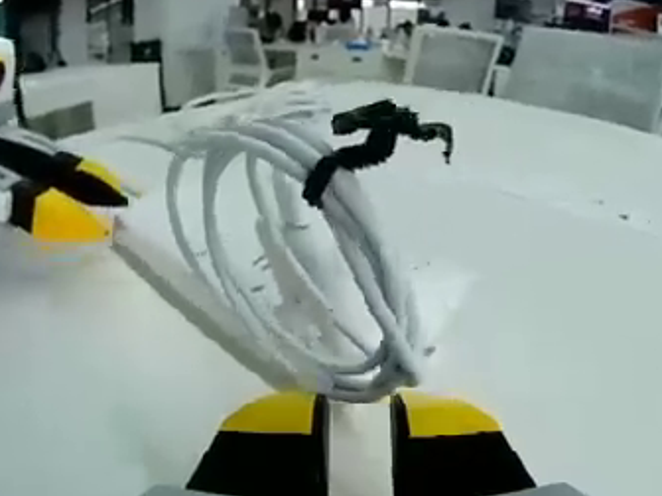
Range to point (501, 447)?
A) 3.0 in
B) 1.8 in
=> A)
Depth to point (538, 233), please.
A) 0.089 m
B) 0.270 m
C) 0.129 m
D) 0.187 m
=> B)
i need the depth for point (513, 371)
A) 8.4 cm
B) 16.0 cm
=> B)
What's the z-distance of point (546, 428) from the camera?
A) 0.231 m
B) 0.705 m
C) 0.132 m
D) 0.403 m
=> C)
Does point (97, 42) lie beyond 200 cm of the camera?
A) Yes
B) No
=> A)
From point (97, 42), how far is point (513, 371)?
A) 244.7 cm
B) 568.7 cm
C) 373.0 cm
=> B)
